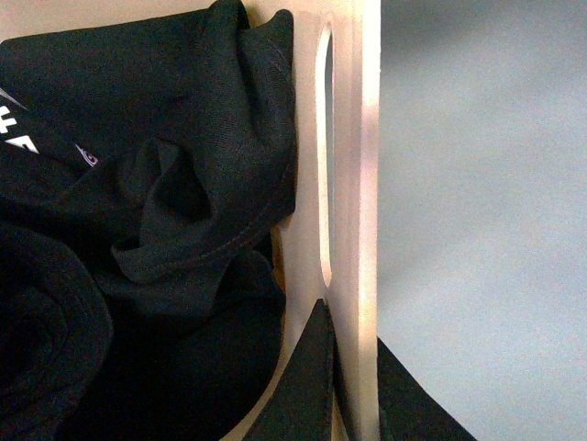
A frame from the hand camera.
**Question:** Depth reading at point (x=82, y=276)? Report lengths in centimeters. Answer in JSON.
**Answer:** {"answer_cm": 19.2}

**Question:** At what distance from the camera does point (x=195, y=266) appear? Report lengths in centimeters. Answer in JSON.
**Answer:** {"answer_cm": 15.7}

**Question:** Quick one: point (x=93, y=329) or point (x=238, y=246), which is farther out from the camera? Answer in JSON.
**Answer:** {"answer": "point (x=93, y=329)"}

**Question:** What's the camera's distance to point (x=107, y=70)? Report lengths in centimeters. Answer in JSON.
**Answer:** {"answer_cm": 18.6}

**Question:** Let me know the depth of point (x=85, y=94). Report lengths in centimeters. Answer in JSON.
**Answer:** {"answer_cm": 19.3}

**Question:** the depth at point (x=126, y=202)? Report lengths in centimeters. Answer in JSON.
**Answer:** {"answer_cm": 20.4}

